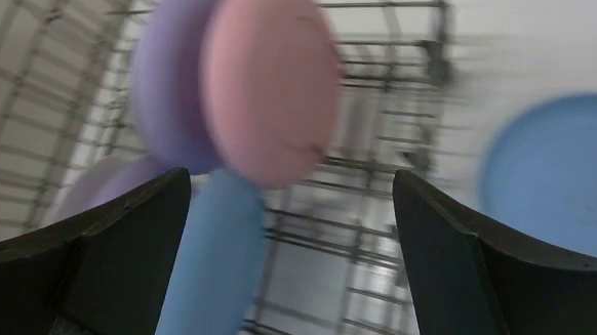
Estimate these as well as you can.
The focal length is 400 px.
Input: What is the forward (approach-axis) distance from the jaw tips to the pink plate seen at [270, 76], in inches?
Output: Around 6.3 in
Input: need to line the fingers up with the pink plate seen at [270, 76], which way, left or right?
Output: Left
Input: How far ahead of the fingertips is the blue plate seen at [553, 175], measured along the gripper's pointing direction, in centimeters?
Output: Around 12.3 cm
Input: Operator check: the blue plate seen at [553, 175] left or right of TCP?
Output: Right
